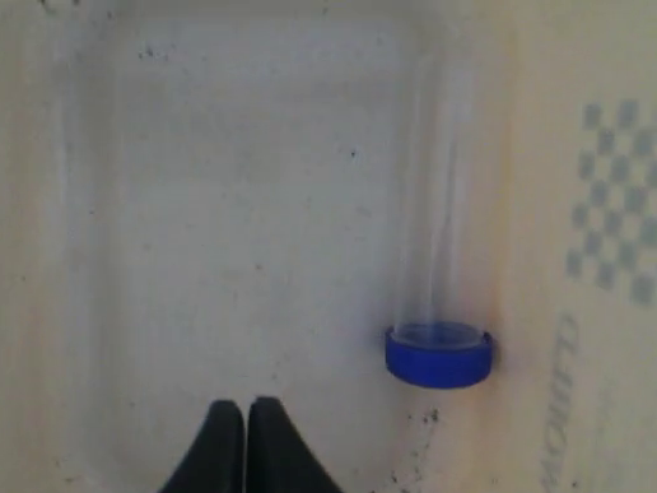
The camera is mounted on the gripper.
Query: Ignore everything else; how wide is the blue cap?
Result: Best guess: 3.4 cm.
